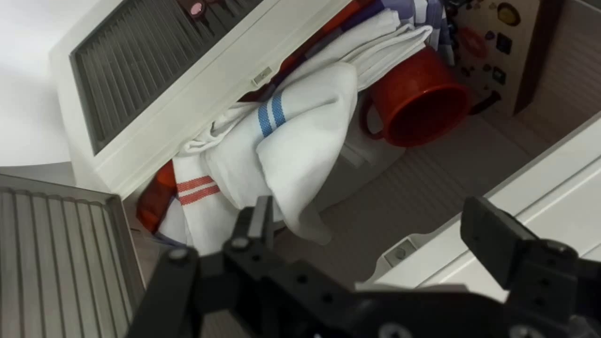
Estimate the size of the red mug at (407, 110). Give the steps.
Real size ≈ 10.3 cm
Edge pixels: (373, 138), (452, 74)
Size in pixels = sqrt((452 - 373)^2 + (138 - 74)^2) = 102 px
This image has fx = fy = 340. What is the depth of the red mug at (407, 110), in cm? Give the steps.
Depth = focal length * real size / size in pixels = 340 * 10.3 / 102 = 34.3 cm
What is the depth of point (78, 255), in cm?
27.2
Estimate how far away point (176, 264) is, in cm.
10.1
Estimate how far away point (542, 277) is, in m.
0.094
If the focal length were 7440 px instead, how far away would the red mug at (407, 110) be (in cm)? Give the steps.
Depth = focal length * real size / size in pixels = 7440 * 10.3 / 102 = 751.3 cm
